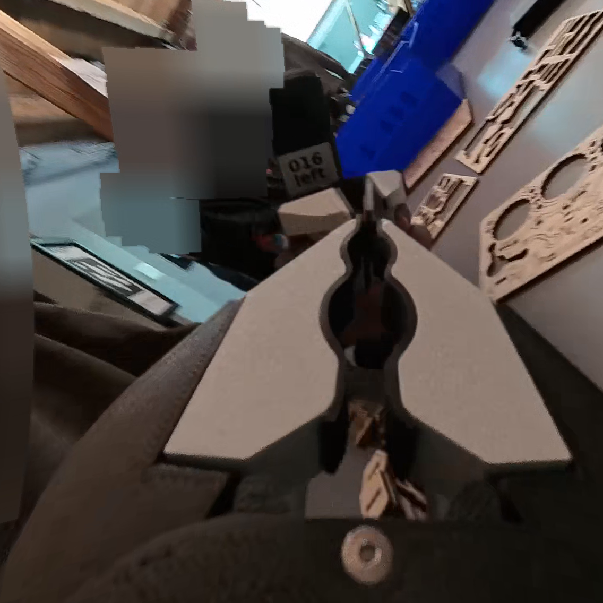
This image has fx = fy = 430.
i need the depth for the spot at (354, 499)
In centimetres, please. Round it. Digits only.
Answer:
27
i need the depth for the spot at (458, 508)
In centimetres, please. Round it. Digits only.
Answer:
6
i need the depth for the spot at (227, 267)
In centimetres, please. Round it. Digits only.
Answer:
141
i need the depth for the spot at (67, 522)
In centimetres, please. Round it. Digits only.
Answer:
7
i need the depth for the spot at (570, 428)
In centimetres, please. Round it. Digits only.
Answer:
6
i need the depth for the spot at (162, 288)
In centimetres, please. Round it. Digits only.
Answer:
453
